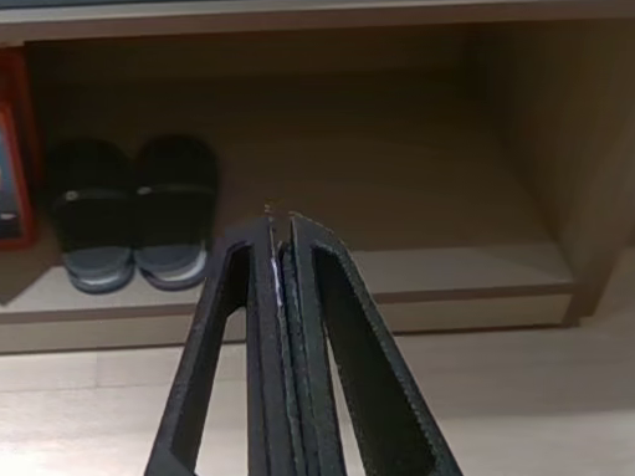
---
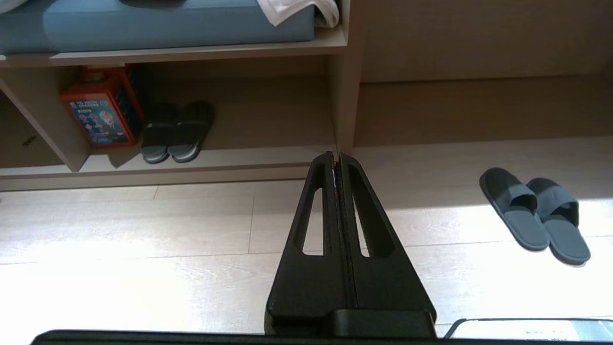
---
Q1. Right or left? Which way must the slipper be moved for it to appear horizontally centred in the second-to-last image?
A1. Right

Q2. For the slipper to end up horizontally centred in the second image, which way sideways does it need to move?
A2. Left

